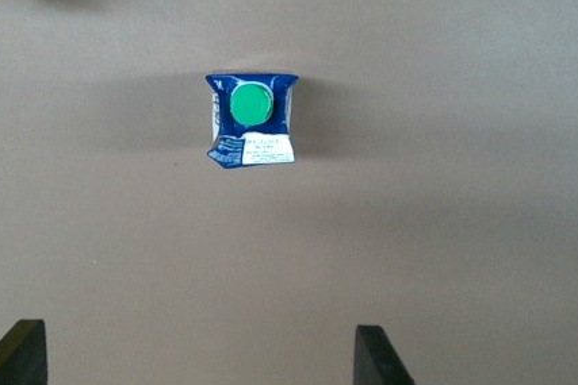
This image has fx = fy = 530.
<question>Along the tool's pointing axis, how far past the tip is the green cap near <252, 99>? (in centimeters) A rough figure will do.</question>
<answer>23</answer>
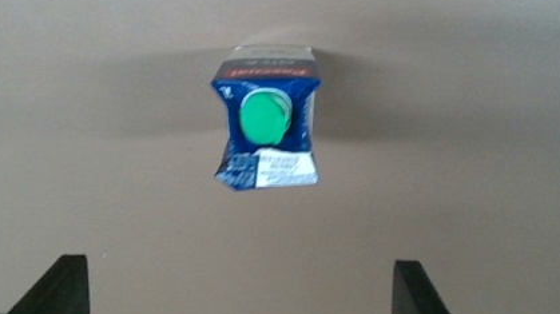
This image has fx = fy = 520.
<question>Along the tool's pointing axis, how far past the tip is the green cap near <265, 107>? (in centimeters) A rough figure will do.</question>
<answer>16</answer>
